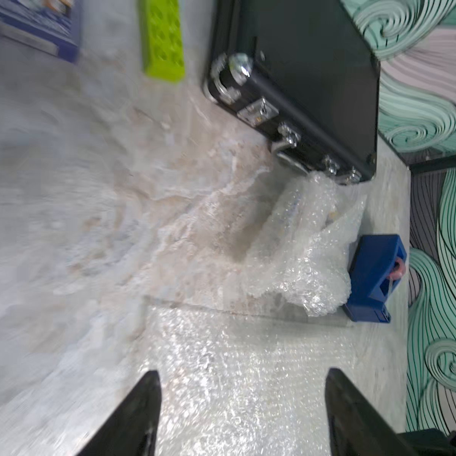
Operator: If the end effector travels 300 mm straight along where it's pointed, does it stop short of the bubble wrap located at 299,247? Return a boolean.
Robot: False
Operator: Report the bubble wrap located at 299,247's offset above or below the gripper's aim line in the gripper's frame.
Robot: Down 47 mm
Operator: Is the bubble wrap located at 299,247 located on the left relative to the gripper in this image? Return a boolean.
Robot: False
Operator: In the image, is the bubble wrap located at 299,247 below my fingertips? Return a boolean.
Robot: False
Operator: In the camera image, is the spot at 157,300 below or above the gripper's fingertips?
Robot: Above
